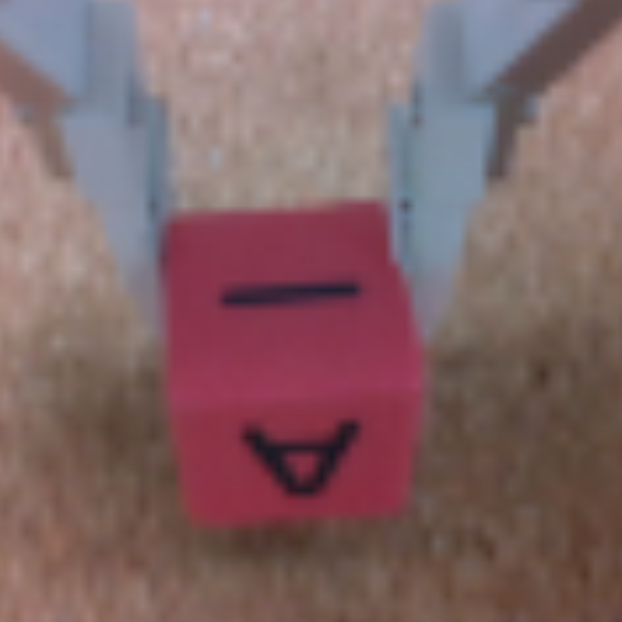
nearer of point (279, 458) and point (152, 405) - Point (279, 458).
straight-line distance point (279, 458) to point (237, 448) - 0.3 in.
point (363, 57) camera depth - 9.9 in.
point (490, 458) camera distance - 7.4 in.
